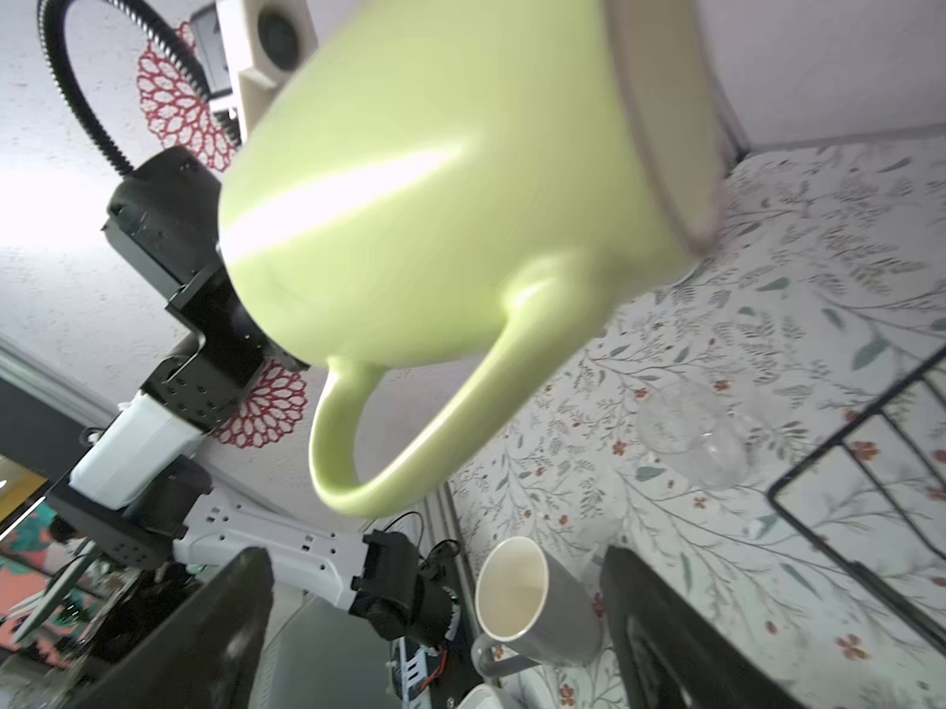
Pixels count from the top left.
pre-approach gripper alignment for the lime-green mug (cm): right by 0.5, up by 8.3
